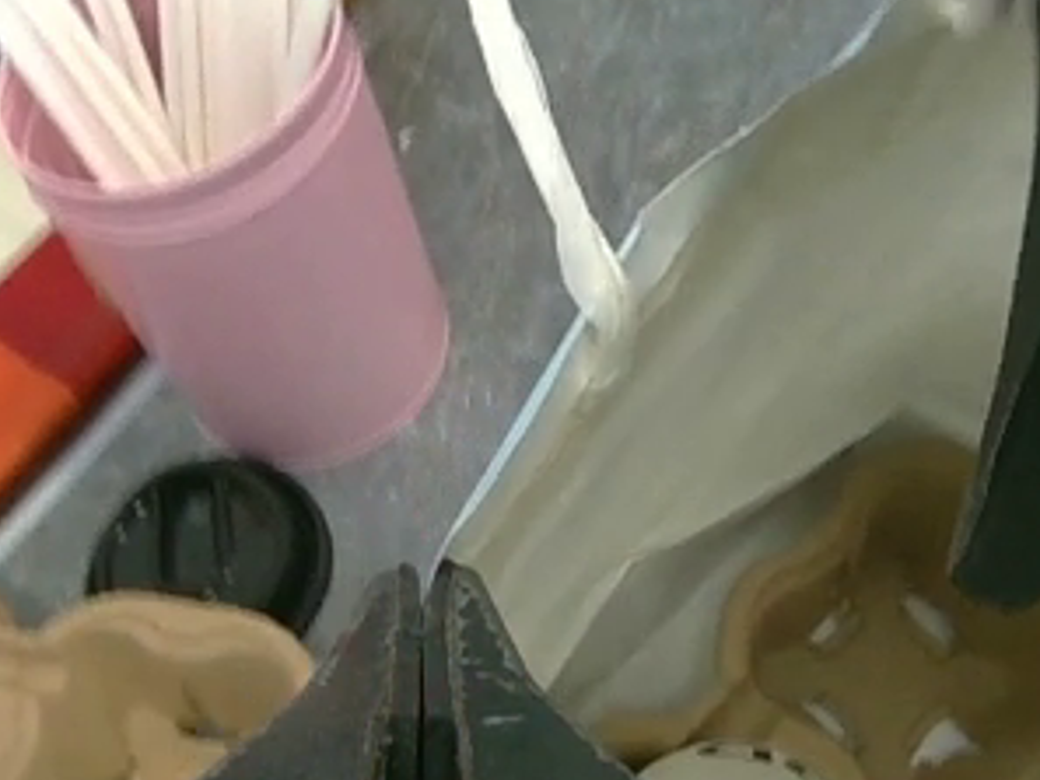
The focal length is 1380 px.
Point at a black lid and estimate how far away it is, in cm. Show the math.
Location: (229, 533)
Edges: (117, 516), (330, 559)
Span in pixels = √((330 - 117)² + (559 - 516)²) = 217 px
True span ≈ 8.0 cm
Distance from the camera = focal length · true span / span in pixels = 1380 · 8.0 / 217 = 50.9 cm
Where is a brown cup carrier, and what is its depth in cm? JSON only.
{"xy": [891, 655], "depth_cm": 37.5}
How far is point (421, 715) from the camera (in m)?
0.105
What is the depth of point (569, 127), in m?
0.557
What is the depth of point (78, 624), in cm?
42.1
